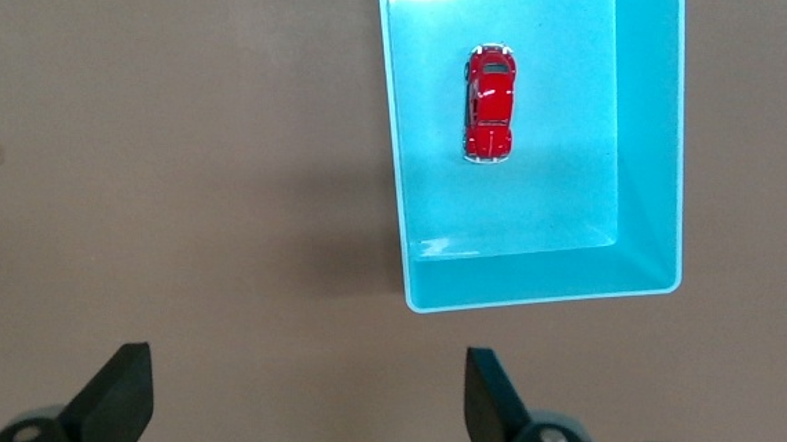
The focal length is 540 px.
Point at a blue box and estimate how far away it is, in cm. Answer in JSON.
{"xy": [533, 283], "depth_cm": 49.9}
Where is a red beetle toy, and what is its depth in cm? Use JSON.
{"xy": [489, 102], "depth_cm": 50.2}
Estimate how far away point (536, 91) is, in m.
0.54
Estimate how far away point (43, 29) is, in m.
0.55
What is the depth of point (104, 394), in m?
0.12
